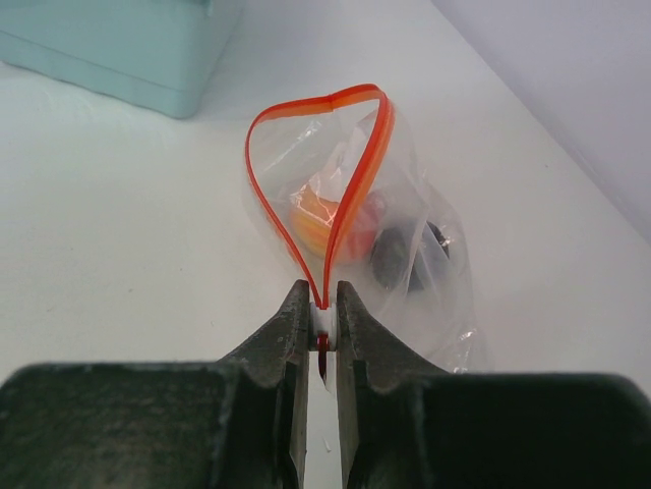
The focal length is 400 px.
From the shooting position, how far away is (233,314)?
0.294 meters

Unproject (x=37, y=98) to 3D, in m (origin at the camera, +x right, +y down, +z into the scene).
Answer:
(-0.245, -0.122, 0.330)

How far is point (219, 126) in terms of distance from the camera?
14.99 inches

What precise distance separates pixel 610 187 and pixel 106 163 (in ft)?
2.045

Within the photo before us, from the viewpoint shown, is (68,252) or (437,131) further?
(437,131)

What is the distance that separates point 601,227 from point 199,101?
20.20 inches

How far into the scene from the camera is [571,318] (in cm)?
41.2

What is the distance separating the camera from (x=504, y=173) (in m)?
0.501

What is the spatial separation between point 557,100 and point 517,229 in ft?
0.846

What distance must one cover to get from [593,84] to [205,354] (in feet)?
1.949

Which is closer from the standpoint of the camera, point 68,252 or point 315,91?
point 68,252

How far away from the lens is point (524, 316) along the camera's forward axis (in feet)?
1.283

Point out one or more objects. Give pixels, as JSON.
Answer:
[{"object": "white slider", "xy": [323, 324]}, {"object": "orange fruit", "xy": [313, 219]}]

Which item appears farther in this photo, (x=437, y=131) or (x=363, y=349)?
(x=437, y=131)

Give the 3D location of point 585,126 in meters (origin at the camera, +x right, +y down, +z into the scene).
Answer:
(0.364, -0.167, 0.558)

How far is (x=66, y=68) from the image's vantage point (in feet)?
1.076

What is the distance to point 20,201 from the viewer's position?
0.283m

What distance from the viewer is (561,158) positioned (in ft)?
1.877
